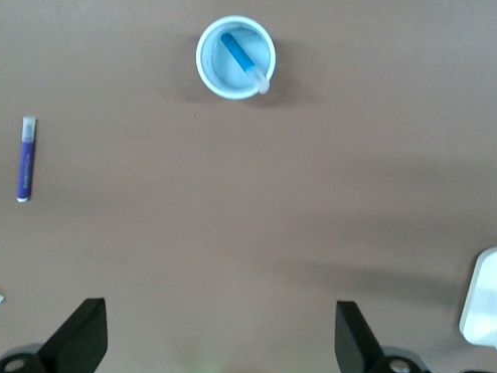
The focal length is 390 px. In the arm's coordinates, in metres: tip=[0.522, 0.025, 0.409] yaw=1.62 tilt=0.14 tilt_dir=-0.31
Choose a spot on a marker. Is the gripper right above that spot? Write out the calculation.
Marker: at (241, 58)
Spot straight below the gripper: (254, 141)
Error right in the picture ≈ -0.012 m
Error up in the picture ≈ 0.113 m
Picture right, in the arm's axes = (cos(yaw), sin(yaw)) = (cos(1.62), sin(1.62)) = (-0.049, 0.999)
Picture up, in the arm's axes = (-sin(yaw), cos(yaw)) = (-0.999, -0.049)
Move = error right · picture right + error up · picture up = -0.012 · (-0.049, 0.999) + 0.113 · (-0.999, -0.049) = (-0.112, -0.018) m
Goal = tip + move = (0.522, 0.025) + (-0.112, -0.018) = (0.410, 0.007) m
Distance to move = √((-0.112)² + (-0.018)²) = 0.113 m
Lined up (within 0.02 m)? 0.113 ≥ 0.02, so no
